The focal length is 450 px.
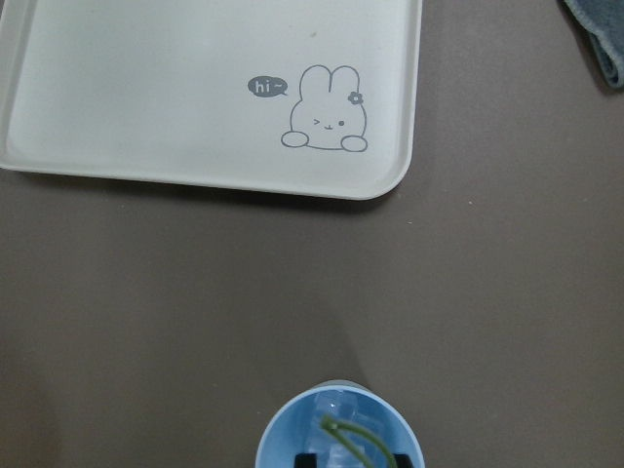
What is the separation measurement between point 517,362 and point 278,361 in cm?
15.0

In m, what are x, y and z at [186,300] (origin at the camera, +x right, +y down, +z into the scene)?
(-0.084, 0.046, 0.301)

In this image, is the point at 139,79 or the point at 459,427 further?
the point at 139,79

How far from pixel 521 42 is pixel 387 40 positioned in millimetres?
93

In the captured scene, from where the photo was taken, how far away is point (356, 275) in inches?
11.66

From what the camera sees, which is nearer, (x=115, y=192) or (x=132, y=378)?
(x=132, y=378)

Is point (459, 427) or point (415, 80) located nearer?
point (459, 427)

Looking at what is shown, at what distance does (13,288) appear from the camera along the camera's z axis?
1.016 ft

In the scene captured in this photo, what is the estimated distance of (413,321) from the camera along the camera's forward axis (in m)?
0.289

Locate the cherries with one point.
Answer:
(369, 435)

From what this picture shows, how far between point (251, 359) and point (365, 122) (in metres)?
0.177

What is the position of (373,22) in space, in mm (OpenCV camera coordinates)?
(43, -150, 323)

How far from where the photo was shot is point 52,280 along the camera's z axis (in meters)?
0.309

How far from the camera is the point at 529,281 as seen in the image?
0.947 feet

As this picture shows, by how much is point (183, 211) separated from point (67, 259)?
0.285 ft

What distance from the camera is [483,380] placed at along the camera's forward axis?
281mm

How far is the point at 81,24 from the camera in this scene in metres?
0.338

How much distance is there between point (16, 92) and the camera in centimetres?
33.3
